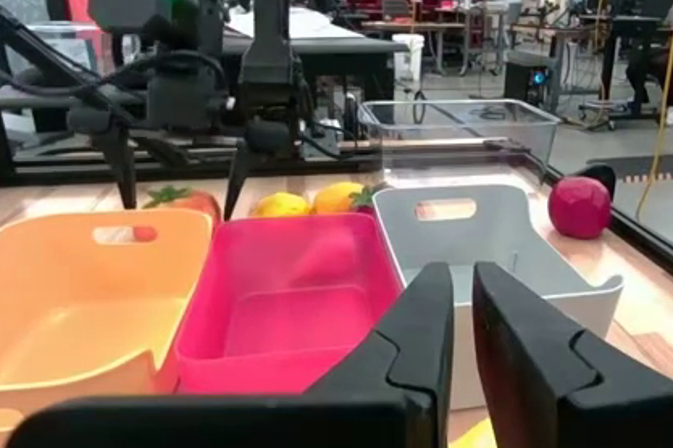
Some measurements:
With the gripper as reference, the orange tub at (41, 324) sits to the left.
Only counting the approach direction, the orange tub is forward of the fingertip plane by 9 inches.
